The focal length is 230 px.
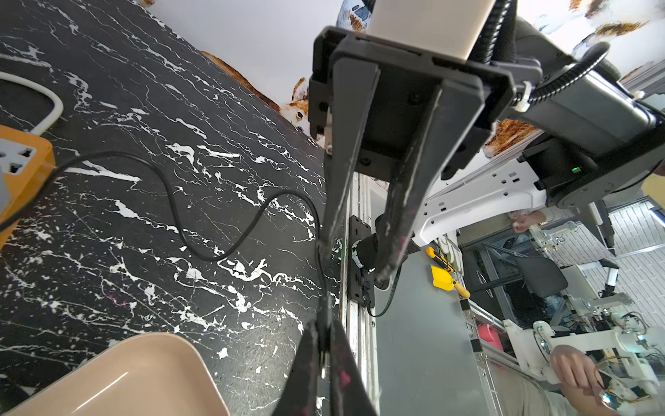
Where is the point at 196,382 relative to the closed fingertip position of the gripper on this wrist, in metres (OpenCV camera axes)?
(-0.117, 0.102, 0.116)

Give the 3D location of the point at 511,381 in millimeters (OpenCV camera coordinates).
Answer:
(578, 519, 723)

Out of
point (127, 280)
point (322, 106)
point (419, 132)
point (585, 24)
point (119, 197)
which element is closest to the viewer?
point (419, 132)

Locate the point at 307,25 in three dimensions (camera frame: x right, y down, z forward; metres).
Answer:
(-0.038, -0.354, 0.497)

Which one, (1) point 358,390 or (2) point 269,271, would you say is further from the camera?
(2) point 269,271

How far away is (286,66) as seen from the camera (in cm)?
55.3

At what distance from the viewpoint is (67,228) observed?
0.24 m

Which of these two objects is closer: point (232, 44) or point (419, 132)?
point (419, 132)

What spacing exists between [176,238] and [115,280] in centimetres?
7.3

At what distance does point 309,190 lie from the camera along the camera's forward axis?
52.4 cm

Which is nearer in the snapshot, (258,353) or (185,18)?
(258,353)

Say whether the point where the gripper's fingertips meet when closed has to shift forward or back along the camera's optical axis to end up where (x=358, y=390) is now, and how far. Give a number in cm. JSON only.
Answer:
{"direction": "back", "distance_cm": 3.2}

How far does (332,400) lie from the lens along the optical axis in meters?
0.06

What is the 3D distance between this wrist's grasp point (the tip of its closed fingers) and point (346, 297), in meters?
0.37

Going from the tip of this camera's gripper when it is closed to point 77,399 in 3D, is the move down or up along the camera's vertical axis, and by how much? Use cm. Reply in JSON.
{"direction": "down", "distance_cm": 8.4}

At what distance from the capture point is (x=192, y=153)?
1.249 feet

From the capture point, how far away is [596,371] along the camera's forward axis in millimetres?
649

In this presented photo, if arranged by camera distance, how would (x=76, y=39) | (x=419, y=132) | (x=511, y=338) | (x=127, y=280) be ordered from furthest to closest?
(x=511, y=338) > (x=76, y=39) > (x=127, y=280) > (x=419, y=132)

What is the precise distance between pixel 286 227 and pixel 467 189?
31.0 centimetres

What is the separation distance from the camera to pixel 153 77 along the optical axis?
0.40 m

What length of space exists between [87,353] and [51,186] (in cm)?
17.1

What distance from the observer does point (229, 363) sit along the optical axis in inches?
11.12

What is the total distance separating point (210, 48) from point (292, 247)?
474 mm

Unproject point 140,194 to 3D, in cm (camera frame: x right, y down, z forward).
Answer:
(-24.2, -1.0, 30.4)

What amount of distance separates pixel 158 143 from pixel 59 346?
0.25 meters

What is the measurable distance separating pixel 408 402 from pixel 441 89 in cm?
52.8

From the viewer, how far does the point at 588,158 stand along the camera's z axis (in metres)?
0.29
